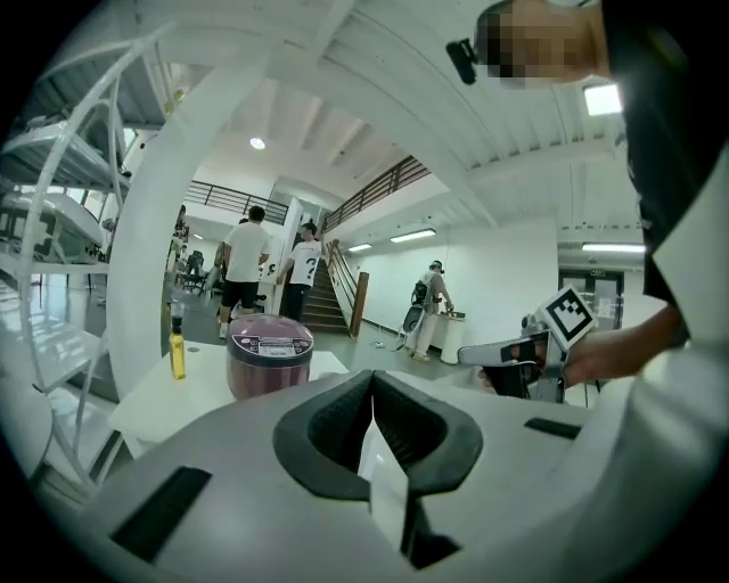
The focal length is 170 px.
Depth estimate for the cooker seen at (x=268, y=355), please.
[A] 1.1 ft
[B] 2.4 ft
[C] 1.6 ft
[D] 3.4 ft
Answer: A
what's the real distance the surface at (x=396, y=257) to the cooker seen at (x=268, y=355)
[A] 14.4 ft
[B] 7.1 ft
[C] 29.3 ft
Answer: A
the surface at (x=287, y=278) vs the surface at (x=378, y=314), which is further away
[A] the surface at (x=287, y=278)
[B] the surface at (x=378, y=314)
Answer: B
